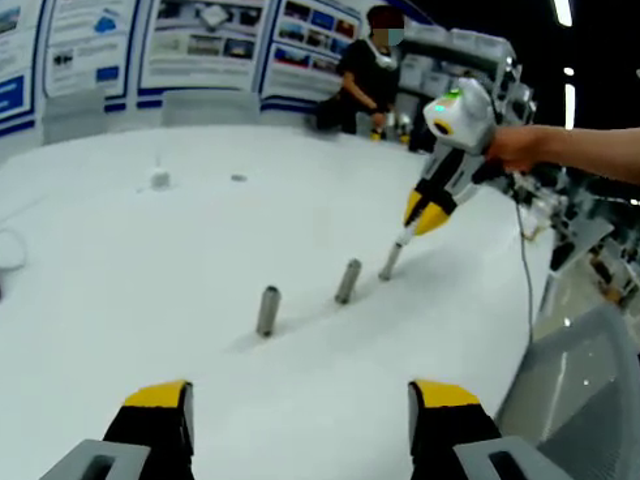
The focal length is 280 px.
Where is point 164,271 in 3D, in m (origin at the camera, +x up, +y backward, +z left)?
(-0.035, -0.282, 0.178)

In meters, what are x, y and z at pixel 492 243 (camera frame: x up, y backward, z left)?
(-0.002, -0.635, -0.458)

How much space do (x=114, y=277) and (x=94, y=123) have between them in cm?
171.9

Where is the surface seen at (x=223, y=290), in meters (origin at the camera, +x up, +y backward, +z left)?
(-0.054, -0.286, 0.105)

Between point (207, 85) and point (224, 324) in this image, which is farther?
point (207, 85)

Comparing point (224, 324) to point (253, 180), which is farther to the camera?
point (253, 180)

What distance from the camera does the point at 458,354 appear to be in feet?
0.935

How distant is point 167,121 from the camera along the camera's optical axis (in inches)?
34.57

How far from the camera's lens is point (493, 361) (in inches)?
11.15

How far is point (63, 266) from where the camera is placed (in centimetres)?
23.0

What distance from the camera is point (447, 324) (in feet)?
1.077

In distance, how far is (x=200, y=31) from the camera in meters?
1.476

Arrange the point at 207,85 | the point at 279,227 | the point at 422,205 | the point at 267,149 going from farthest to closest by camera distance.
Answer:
the point at 207,85
the point at 267,149
the point at 279,227
the point at 422,205

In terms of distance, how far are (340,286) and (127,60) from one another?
2104 mm

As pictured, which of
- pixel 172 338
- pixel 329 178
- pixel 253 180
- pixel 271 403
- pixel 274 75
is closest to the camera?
pixel 271 403

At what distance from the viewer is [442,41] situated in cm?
192.8

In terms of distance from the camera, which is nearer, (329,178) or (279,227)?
(279,227)

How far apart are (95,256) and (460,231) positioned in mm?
734

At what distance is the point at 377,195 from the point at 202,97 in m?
0.784

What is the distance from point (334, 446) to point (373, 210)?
1.559 feet

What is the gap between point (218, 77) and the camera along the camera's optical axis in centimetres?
180.2

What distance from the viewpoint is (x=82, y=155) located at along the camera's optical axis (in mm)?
526

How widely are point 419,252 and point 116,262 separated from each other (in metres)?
0.469
